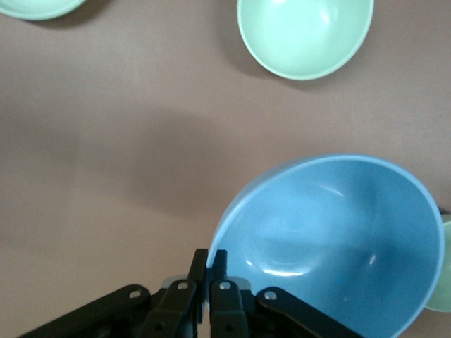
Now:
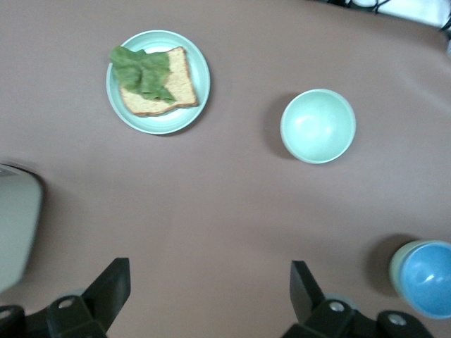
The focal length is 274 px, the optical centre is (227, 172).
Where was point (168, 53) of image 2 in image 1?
out of view
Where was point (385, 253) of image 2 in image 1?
hidden
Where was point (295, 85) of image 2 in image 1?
out of view
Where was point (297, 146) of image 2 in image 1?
[268, 51]
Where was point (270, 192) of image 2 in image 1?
[226, 130]
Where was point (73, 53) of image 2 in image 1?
out of view
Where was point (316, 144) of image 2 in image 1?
[302, 49]
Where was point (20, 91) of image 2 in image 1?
out of view
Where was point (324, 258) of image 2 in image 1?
hidden
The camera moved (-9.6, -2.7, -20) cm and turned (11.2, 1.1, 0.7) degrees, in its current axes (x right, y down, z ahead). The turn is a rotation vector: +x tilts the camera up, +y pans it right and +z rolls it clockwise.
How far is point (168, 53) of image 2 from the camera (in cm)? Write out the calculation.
In image 1: out of view, so can't triangulate
Depth by eye: about 52.6 cm
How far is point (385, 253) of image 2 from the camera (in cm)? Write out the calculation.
In image 1: hidden, so can't triangulate
Depth by eye: about 56.9 cm
